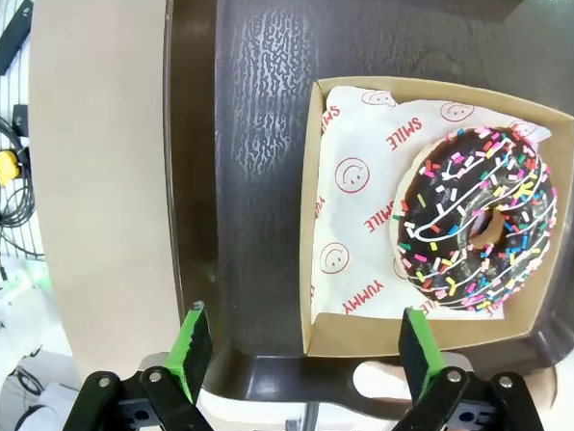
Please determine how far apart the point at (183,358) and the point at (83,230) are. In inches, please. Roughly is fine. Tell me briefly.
approx 15 inches
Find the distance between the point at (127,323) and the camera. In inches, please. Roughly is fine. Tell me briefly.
Depth: 18 inches.
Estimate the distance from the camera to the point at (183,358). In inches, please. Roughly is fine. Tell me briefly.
Depth: 4 inches.
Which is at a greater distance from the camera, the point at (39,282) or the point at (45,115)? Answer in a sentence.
The point at (39,282) is farther.
